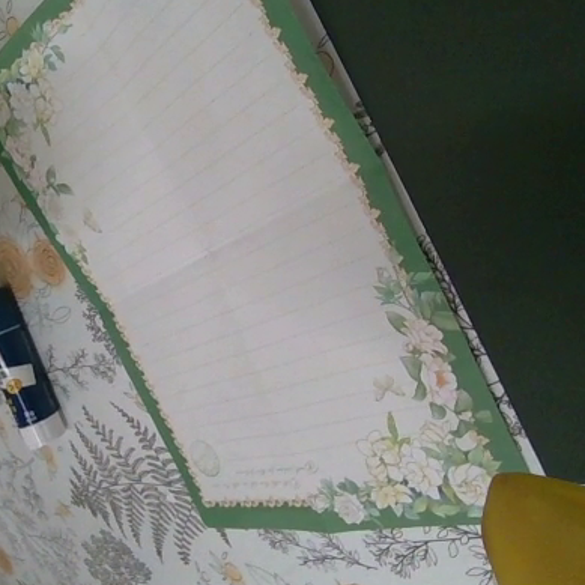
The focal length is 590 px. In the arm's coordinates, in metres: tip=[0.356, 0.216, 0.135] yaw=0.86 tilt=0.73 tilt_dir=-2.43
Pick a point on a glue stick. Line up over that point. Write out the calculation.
Glue stick: at (18, 369)
Going straight down, the gripper lands at: (469, 298)
Error right in the picture ≈ -0.238 m
Error up in the picture ≈ -0.097 m
Picture right, in the arm's axes = (cos(yaw), sin(yaw)) = (cos(0.86), sin(0.86)) = (0.652, 0.758)
Picture up, in the arm's axes = (-sin(yaw), cos(yaw)) = (-0.758, 0.652)
Move = error right × picture right + error up × picture up = -0.238 × (0.652, 0.758) + (-0.097) × (-0.758, 0.652) = (-0.082, -0.244) m
Target = tip + move = (0.356, 0.216) + (-0.082, -0.244) = (0.274, -0.028) m
Distance to move = √((-0.082)² + (-0.244)²) = 0.257 m
Lined up before moving (within 0.02 m)? 0.257 ≥ 0.02, so no
